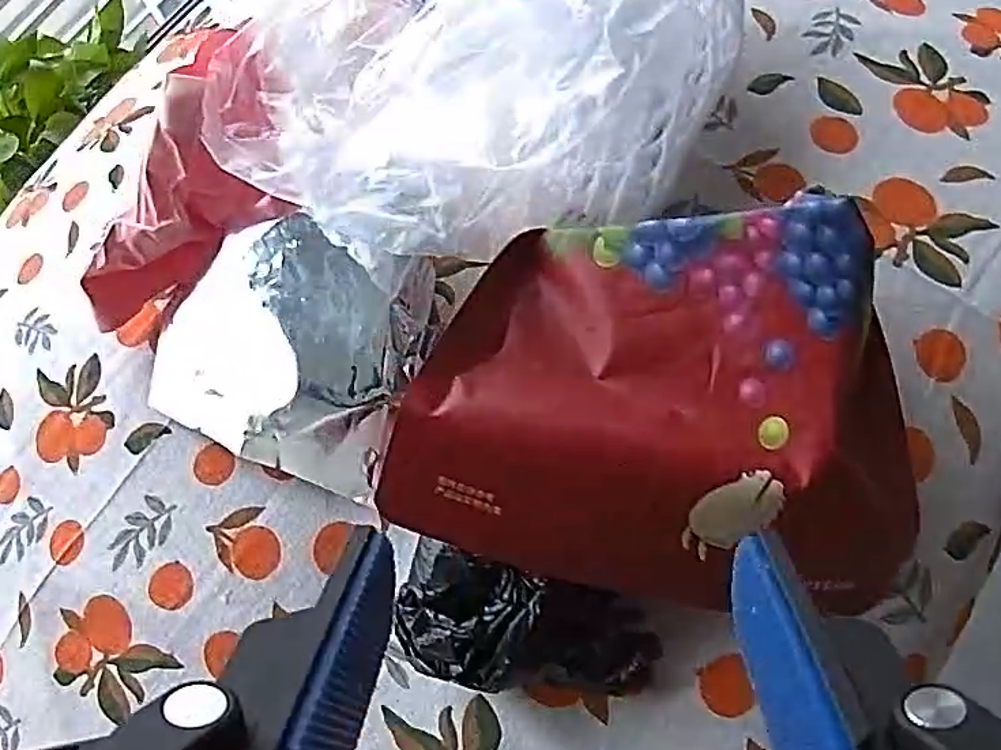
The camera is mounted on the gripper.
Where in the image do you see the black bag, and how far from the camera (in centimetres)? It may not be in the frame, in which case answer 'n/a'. column 525, row 622, 23 centimetres
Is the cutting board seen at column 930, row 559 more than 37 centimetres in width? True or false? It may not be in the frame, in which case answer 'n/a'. n/a
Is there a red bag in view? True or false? True
